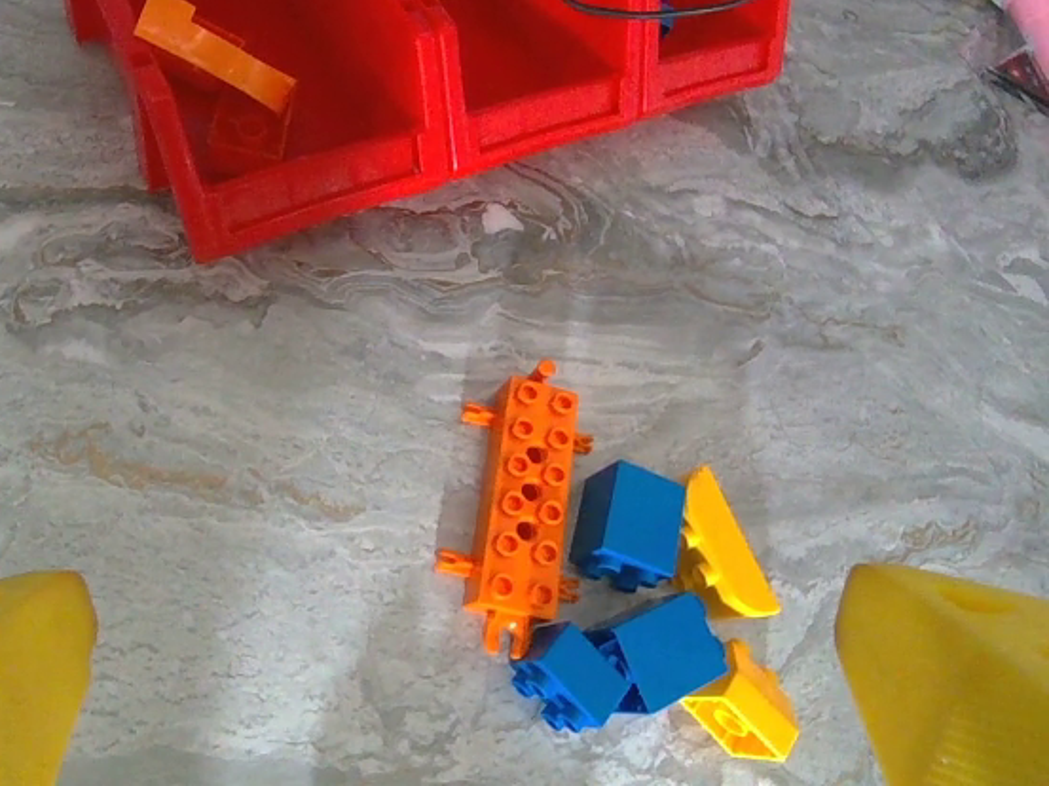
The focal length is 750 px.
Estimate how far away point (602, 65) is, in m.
0.388
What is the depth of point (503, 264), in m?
0.367
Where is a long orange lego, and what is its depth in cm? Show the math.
Location: (511, 568)
Edge pixels: (499, 652), (525, 376)
Size in the image = √((525 − 499)² + (652 − 376)²) = 277 px
Physical size ≈ 11.0 cm
Distance from the camera = focal length × physical size ÷ size in the image = 750 × 11.0 ÷ 277 = 29.8 cm
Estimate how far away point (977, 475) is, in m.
0.396
